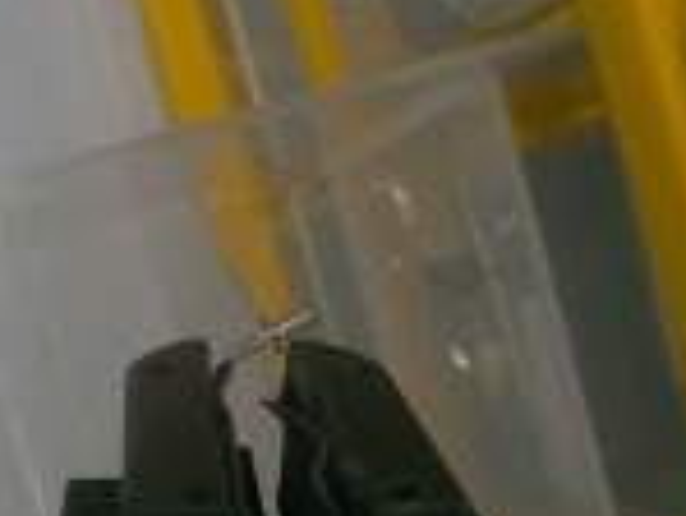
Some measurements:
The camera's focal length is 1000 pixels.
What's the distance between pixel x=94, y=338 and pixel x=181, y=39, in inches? roughly 3.8 inches
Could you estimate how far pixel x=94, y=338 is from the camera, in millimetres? Roughly 313 millimetres.
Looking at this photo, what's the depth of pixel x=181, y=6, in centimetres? That's 30.5 centimetres.
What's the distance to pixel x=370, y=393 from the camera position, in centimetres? Close to 10.2 centimetres.
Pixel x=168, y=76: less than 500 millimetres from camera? yes
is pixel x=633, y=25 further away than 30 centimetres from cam no
